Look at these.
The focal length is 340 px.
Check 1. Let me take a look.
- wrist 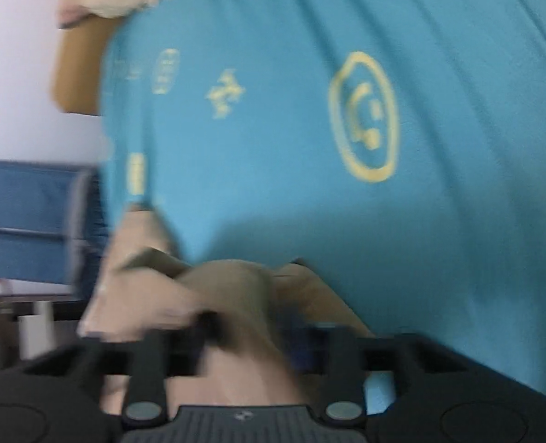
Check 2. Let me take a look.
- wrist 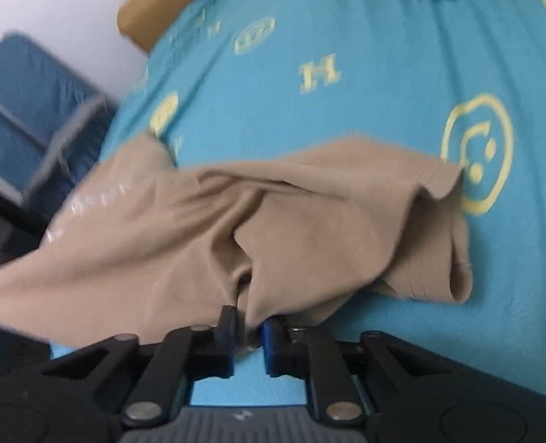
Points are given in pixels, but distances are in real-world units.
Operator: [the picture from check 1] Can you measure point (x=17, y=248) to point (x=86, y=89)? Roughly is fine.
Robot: 97 cm.
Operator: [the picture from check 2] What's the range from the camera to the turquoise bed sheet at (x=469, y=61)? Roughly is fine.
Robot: 21 cm.
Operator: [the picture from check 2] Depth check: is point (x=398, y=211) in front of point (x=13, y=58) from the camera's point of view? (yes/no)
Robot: Yes.
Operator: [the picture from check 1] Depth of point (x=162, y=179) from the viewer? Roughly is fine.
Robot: 45 cm.
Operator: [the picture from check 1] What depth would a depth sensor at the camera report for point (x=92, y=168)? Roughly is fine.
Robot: 133 cm.
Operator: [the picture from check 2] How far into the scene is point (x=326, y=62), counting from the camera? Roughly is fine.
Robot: 31 cm.
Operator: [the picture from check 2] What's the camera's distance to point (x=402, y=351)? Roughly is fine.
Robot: 8 cm.
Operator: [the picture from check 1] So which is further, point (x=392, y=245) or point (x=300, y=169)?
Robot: Point (x=300, y=169).
